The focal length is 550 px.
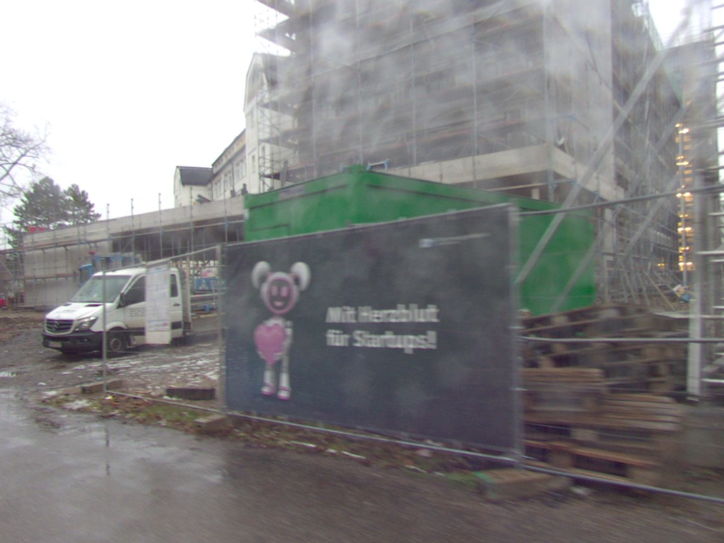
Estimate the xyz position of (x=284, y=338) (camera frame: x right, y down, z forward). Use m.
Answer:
(-0.77, 0.65, 5.44)

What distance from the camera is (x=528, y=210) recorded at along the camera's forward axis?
28.7 ft

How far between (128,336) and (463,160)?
1290 centimetres

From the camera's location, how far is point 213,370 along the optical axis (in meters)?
10.9

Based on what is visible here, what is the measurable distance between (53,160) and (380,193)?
77.6 ft

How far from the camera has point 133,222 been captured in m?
32.8

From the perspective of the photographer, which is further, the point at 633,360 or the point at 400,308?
the point at 633,360

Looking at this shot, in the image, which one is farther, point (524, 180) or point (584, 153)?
point (584, 153)

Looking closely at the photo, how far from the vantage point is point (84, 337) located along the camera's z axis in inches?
522

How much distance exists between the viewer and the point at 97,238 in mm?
35140

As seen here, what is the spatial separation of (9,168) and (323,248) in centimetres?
2284

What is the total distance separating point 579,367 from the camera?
20.4 feet

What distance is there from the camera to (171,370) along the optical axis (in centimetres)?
1106

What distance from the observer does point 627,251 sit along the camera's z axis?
328 inches

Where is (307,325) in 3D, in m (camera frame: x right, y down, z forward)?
(-0.53, 0.50, 5.27)

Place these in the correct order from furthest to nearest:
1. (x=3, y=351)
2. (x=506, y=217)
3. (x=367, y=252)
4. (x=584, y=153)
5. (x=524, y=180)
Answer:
(x=584, y=153) > (x=524, y=180) > (x=3, y=351) > (x=506, y=217) > (x=367, y=252)

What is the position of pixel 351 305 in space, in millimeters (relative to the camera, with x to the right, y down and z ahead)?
(-93, 299, 4933)

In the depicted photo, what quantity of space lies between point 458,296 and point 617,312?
2.13m

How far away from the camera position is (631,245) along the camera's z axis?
8268 millimetres

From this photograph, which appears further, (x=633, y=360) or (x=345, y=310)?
(x=633, y=360)

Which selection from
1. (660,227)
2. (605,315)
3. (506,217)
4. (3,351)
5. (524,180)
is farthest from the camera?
(660,227)

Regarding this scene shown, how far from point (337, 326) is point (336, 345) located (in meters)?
0.17

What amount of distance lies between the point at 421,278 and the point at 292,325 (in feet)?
5.19
